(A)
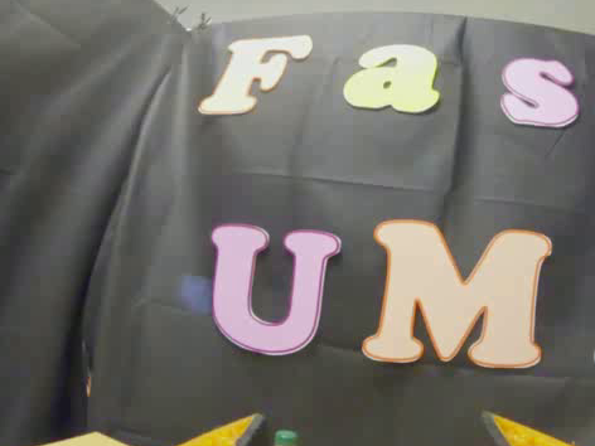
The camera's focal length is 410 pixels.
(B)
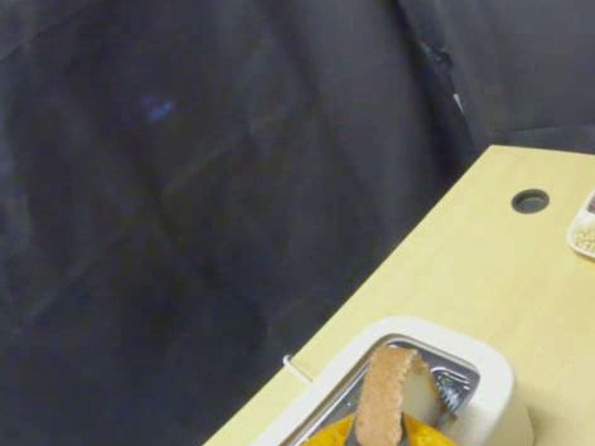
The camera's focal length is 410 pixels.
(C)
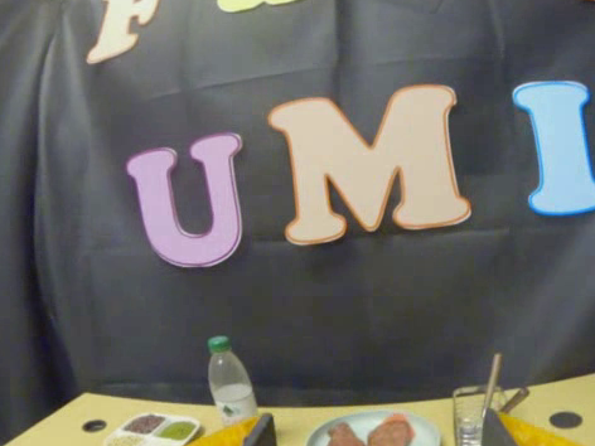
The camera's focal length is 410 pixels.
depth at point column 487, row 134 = 69.9 cm.
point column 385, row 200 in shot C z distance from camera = 75.4 cm.
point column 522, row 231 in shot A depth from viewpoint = 73.7 cm.
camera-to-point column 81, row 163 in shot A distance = 98.6 cm.
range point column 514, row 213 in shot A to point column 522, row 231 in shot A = 4.7 cm.
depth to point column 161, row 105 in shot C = 90.4 cm.
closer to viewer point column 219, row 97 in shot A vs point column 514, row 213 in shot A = Point column 514, row 213 in shot A.
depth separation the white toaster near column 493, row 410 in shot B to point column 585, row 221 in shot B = 23.6 cm.
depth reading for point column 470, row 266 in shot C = 71.5 cm.
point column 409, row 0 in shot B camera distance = 64.5 cm.
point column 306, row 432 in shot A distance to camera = 75.0 cm.
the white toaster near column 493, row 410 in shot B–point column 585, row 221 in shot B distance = 35.8 cm.
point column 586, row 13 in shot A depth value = 183.6 cm.
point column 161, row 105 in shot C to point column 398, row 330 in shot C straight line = 77.6 cm.
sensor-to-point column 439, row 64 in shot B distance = 70.4 cm.
